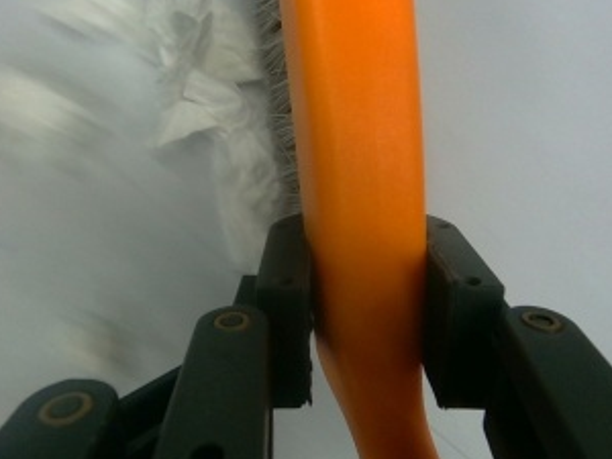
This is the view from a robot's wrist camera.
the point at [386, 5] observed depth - 7.5 cm
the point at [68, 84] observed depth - 14.9 cm
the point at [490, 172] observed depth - 15.7 cm
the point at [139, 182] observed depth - 15.5 cm
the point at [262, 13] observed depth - 14.4 cm
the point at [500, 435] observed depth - 7.1 cm
